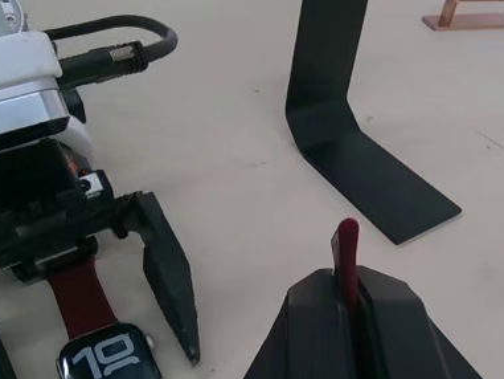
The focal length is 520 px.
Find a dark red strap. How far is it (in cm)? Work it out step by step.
Pixel: (85, 309)
Opposite edges: (59, 306), (102, 289)
Span in pixels = sqrt((102 - 59)^2 + (306 - 289)^2) = 46 px
Actual span ≈ 1.9 cm
Depth = focal length * actual span / span in pixels = 520 * 1.9 / 46 = 21.5 cm
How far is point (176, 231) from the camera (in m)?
0.263
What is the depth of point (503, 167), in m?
0.341
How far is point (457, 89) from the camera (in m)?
0.415
